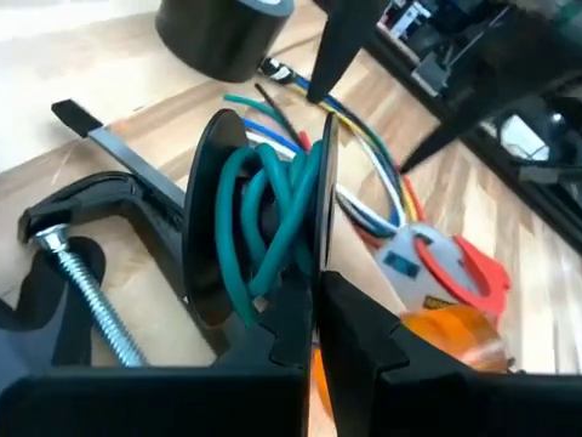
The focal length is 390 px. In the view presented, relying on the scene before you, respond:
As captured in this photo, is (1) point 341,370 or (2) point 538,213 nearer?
(1) point 341,370

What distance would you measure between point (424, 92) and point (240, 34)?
388mm

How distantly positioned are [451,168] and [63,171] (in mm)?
487

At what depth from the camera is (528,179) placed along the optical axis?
2.055ft

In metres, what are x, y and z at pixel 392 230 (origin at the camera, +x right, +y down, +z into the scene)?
(0.080, 0.009, 0.317)

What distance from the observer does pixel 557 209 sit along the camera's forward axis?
2.149 ft

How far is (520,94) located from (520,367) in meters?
0.321

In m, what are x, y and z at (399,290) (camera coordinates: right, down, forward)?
(0.072, 0.048, 0.267)

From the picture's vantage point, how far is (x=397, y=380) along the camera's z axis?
5.3 cm

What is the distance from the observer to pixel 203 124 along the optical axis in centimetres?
31.4

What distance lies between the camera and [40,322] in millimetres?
156

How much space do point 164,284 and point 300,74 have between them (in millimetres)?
327

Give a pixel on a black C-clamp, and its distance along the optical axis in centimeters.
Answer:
(150, 216), 22.1 centimeters

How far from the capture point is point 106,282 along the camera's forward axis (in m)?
0.198

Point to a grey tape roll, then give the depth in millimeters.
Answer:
[222, 30], 322 millimeters

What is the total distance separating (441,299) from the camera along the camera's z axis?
0.828 ft

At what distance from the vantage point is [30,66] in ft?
0.819

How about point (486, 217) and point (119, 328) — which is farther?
point (486, 217)

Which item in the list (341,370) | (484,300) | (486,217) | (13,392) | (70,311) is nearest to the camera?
(13,392)
